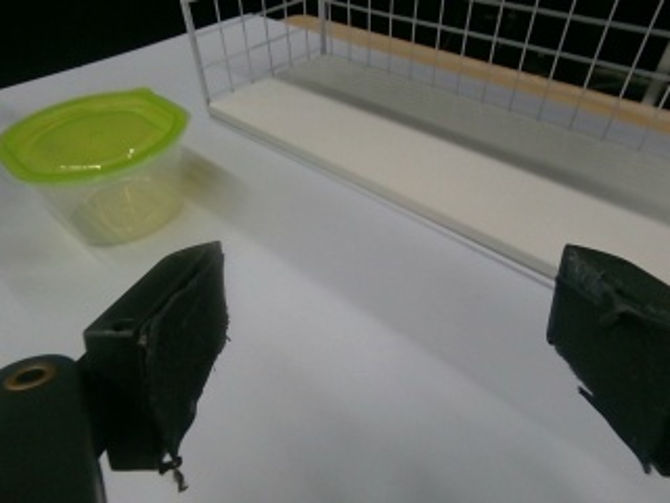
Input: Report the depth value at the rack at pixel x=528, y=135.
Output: about 35.2 cm
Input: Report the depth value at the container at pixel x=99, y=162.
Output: about 25.2 cm
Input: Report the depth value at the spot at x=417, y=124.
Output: about 36.9 cm
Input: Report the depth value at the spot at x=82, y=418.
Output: about 5.6 cm
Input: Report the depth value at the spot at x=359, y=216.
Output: about 30.6 cm
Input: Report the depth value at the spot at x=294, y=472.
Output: about 18.6 cm
